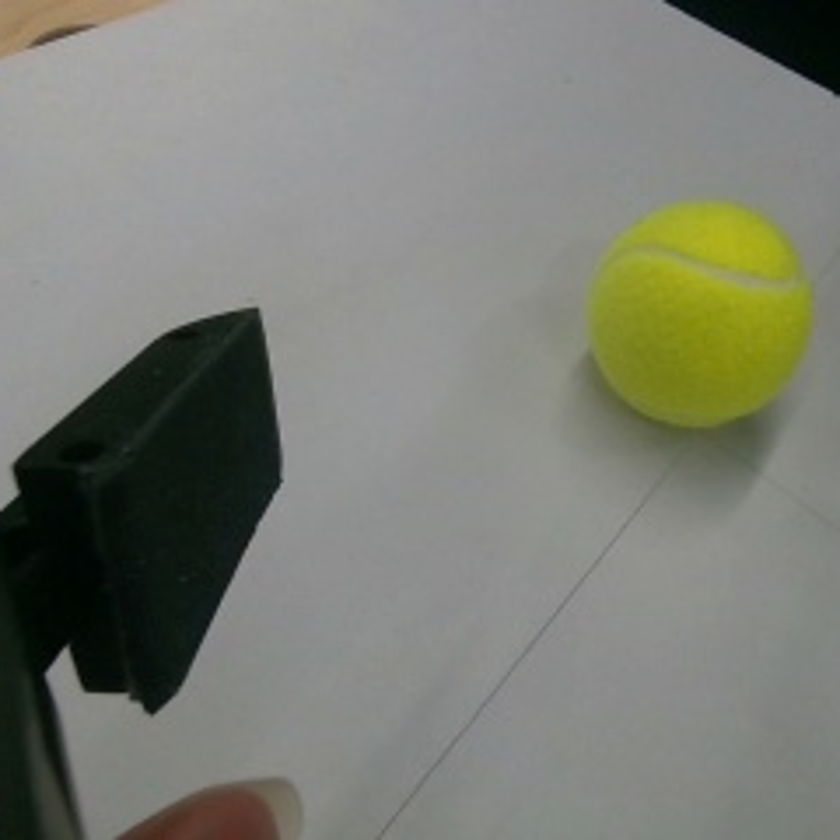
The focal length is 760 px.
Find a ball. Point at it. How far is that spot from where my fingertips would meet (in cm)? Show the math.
Where the fingertips would meet: pixel (558, 387), depth: about 10.8 cm
Ball: pixel (698, 313), depth: about 20.1 cm
Forward = object depth - fingertip depth = 20.1 - 10.8 = 9.3 cm
Right of the fingertips: about 4.1 cm
Down from the fingertips: about -2.4 cm
Straight-line distance = sqrt(forward^2 + right^2 + down^2) = sqrt(9.3^2 + 4.1^2 + (-2.4)^2) = 10.4 cm
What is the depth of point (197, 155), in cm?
28.2
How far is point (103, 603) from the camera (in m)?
0.071
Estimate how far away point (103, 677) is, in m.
0.075
